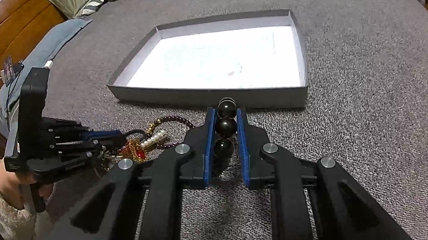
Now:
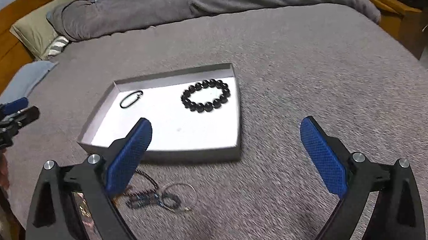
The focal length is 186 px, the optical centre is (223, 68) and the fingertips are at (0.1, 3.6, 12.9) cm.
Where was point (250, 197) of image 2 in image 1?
[318, 152]
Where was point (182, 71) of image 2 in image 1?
[234, 16]
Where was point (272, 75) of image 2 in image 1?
[331, 28]
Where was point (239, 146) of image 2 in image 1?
[305, 91]
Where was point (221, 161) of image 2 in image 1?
[282, 108]
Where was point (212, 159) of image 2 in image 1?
[272, 105]
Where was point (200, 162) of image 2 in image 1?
[257, 109]
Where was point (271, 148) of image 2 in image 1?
[338, 97]
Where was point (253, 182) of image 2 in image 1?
[320, 134]
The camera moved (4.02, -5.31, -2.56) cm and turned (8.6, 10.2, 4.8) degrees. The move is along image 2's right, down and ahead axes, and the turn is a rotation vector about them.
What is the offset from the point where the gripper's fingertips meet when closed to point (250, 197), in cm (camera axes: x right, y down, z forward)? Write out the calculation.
Match in image 1: (318, 152)
Lens distortion: too large to triangulate
Estimated depth ≈ 17.6 cm
Right of the camera ≈ 3.2 cm
Down from the camera ≈ 15.0 cm
Offset = (right, down, depth) - fingertips = (3.2, 15.0, 17.6) - (0.1, 3.6, 12.9) = (3.1, 11.4, 4.7) cm
If I closed now, would that point be between the fingertips? no
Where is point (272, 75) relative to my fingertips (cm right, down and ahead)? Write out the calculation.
Match in image 1: (331, 28)
Lens distortion: too large to triangulate
Estimated depth ≈ 35.7 cm
Right of the camera ≈ 9.6 cm
Down from the camera ≈ 1.2 cm
Offset = (right, down, depth) - fingertips = (9.6, 1.2, 35.7) - (0.1, 3.6, 12.9) = (9.5, -2.4, 22.8) cm
If I closed now, would that point be between the fingertips? no
